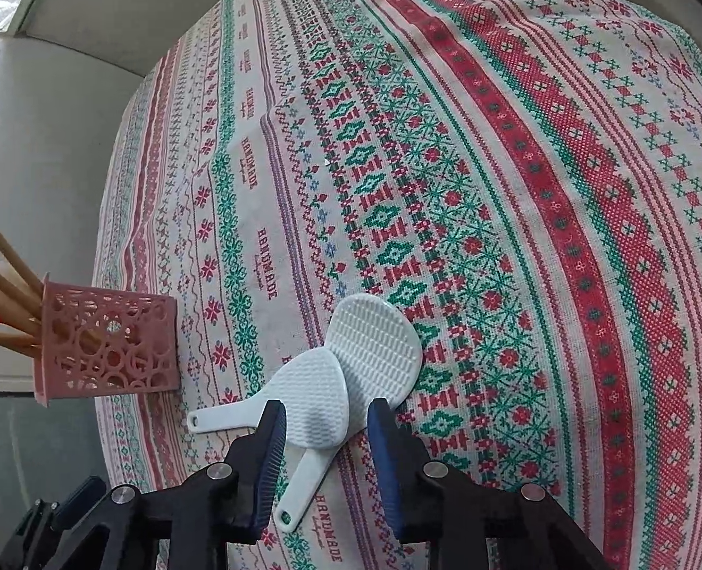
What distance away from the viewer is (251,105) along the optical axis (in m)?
0.219

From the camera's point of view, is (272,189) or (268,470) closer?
(268,470)

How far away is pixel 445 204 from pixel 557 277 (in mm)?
53

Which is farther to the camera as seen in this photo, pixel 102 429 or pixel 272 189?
pixel 102 429

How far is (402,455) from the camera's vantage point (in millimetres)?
84

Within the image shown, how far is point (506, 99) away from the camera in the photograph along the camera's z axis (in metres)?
0.120

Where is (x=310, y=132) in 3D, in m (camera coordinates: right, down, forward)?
(-0.021, -0.088, 0.172)

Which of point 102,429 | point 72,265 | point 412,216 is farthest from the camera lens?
point 72,265

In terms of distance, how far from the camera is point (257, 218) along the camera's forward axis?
0.182 m

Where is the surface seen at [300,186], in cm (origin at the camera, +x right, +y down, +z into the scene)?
(-2.7, -5.4, 17.0)

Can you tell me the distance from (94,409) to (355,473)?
454 millimetres

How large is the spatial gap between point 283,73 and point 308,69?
2.4 cm

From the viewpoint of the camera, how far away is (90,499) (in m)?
0.139

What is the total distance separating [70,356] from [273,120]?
18.9cm

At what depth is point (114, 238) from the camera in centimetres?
32.5

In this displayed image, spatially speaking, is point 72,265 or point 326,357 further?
point 72,265

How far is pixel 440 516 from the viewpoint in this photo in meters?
0.059

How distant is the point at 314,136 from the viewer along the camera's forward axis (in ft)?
0.558

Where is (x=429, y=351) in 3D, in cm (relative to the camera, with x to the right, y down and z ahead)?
(3.1, 2.6, 12.4)

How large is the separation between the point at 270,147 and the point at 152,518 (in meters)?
0.194

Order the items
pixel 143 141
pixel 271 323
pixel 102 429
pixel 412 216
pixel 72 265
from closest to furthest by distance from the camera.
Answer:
pixel 412 216, pixel 271 323, pixel 102 429, pixel 143 141, pixel 72 265

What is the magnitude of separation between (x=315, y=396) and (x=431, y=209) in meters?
0.097

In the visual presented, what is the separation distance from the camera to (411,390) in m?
0.126
